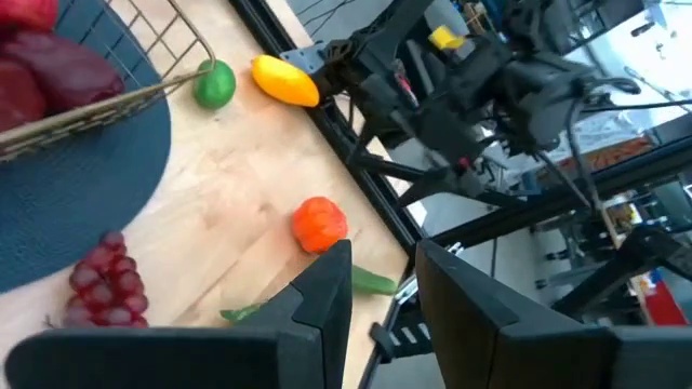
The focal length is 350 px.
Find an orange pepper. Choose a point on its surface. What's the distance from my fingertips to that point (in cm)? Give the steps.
Where the fingertips would meet: at (381, 258), depth ≈ 11.0 cm
Orange pepper: at (320, 226), depth ≈ 45.0 cm
Forward = object depth - fingertip depth = 45.0 - 11.0 = 34.0 cm
Right of the fingertips ≈ -4.6 cm
Down from the fingertips ≈ 1.8 cm
Distance = √(forward² + right² + down²) = √(34.0² + (-4.6)² + 1.8²) = 34.4 cm
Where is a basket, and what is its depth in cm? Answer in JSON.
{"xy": [135, 30], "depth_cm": 41.7}
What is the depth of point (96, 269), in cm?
26.4
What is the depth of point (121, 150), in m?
0.345
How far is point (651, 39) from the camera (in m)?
4.369
